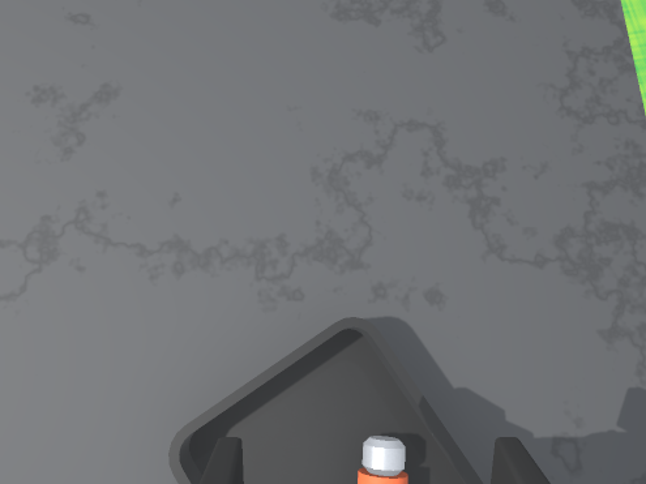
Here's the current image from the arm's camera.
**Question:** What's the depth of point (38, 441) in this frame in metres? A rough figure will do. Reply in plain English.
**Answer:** 0.24 metres, roughly.

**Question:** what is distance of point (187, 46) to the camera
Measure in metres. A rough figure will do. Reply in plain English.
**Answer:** Depth: 0.28 metres.

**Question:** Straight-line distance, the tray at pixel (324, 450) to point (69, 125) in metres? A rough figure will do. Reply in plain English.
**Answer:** Looks like 0.20 metres.

